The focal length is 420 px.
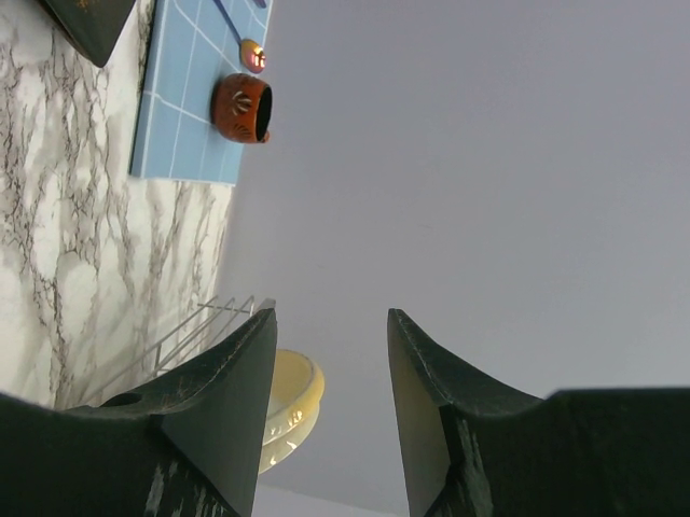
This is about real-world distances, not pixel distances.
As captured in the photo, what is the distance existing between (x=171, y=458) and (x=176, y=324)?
0.548 meters

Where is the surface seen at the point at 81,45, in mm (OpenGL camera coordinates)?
(-155, 125, -242)

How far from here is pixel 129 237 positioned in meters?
0.392

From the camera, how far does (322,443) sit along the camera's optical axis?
2.489 ft

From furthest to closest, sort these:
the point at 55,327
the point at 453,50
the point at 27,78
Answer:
1. the point at 453,50
2. the point at 55,327
3. the point at 27,78

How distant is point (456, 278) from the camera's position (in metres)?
0.699

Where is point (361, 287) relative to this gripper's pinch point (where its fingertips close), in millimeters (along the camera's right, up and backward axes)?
(29, -24, -565)

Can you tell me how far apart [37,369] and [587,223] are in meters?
0.722

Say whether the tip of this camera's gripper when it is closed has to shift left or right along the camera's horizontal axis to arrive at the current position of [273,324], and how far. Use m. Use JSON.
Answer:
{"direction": "left", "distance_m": 0.019}

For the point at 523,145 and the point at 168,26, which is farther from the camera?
the point at 523,145

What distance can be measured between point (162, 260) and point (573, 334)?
63.4 cm

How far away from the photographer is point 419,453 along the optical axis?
85 millimetres

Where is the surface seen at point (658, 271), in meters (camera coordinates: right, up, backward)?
(0.497, -0.018, -0.671)

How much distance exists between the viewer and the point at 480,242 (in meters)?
0.688

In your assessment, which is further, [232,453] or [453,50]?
[453,50]

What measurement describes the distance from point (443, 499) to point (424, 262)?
0.640m

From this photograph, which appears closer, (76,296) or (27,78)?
(27,78)

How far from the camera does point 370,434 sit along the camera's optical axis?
29.47 inches

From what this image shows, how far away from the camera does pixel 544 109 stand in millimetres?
651

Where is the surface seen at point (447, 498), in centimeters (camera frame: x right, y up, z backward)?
(1.6, -3.9, -6.9)

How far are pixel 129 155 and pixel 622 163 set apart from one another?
68.3cm

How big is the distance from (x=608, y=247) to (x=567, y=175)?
5.29 inches

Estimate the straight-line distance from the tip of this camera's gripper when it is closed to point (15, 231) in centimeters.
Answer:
22.5

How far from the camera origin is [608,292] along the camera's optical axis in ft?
2.235

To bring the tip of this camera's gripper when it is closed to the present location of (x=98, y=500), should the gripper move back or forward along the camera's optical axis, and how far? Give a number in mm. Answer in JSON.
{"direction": "back", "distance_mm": 98}

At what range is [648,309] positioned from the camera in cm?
68.0

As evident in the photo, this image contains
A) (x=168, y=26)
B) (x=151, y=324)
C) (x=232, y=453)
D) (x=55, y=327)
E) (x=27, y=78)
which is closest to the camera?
(x=232, y=453)
